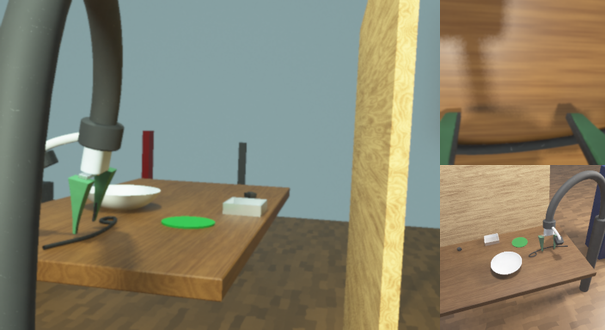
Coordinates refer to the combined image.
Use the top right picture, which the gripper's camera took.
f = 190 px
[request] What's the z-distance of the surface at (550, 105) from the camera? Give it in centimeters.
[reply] approximately 13.0 cm
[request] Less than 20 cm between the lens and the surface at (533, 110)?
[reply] yes
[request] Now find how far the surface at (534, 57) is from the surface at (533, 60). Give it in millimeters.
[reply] approximately 2 mm
